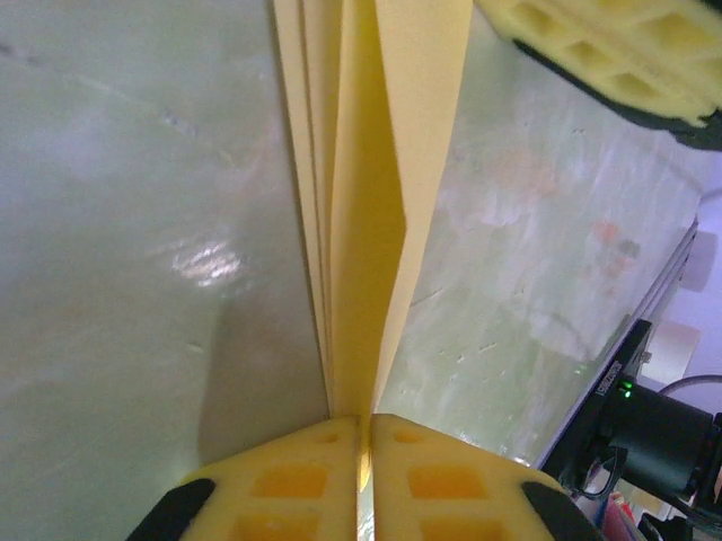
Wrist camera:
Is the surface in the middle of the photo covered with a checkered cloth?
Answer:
No, it's bare.
Calculate the distance from the thin yellow-tan paper sheet located at (x=372, y=203) to the point at (x=487, y=112). A rough figure will do. Reply in plain English.
Answer:
A straight line from the thin yellow-tan paper sheet located at (x=372, y=203) to the point at (x=487, y=112) would be 44 mm long.
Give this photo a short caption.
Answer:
Gripper holding folded yellow-tan paper
Kindly provide the distance between the point at (x=719, y=188) and the point at (x=420, y=468). A rough figure will do. Reply in plain English.
Answer:
The point at (x=420, y=468) lies at a distance from the point at (x=719, y=188) of about 595 mm.
I'm checking: the point at (x=537, y=219) further than 200 mm from the camera?
Answer:
nope
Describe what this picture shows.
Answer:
Two yellow gripper fingers pinch a folded, layered strip of yellow-tan paper-like material over a pale, shiny marbled surface, with a black device with green lights at the right.
